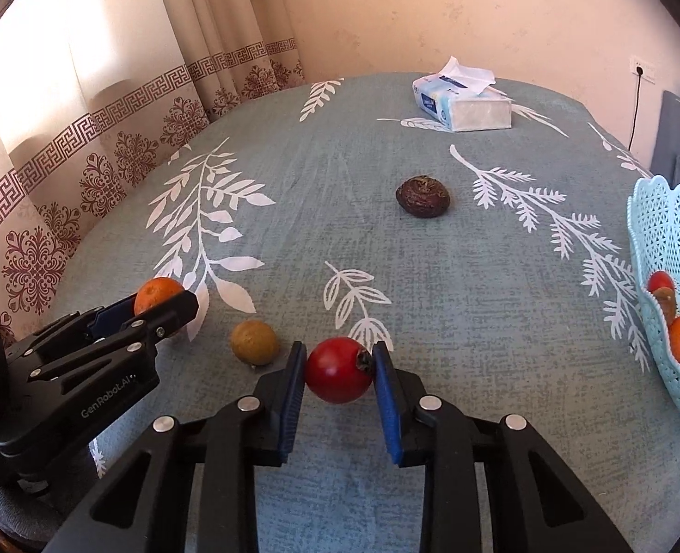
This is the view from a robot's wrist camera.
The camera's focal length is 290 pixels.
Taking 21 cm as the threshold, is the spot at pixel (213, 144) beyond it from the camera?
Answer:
Yes
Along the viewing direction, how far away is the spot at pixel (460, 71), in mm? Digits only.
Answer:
294
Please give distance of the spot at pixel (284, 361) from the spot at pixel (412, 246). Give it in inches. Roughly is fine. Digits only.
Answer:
4
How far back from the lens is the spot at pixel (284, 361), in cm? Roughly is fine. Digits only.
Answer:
15
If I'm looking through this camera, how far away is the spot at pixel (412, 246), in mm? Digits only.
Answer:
189
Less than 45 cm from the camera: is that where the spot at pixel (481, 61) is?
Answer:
No
